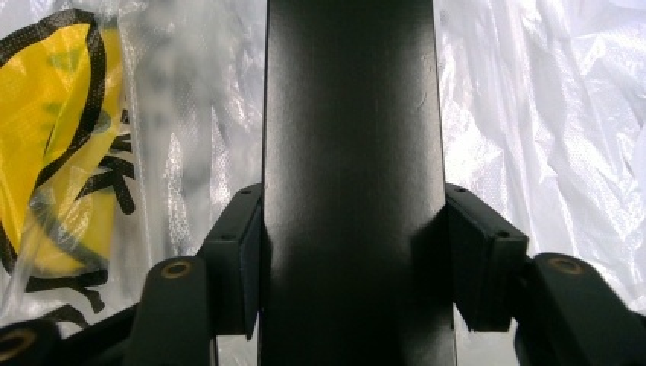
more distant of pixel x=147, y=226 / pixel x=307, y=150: Pixel x=147, y=226.
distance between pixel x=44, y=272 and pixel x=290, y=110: 0.11 m.
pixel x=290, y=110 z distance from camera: 0.09 m.
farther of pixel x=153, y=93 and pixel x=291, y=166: Pixel x=153, y=93.
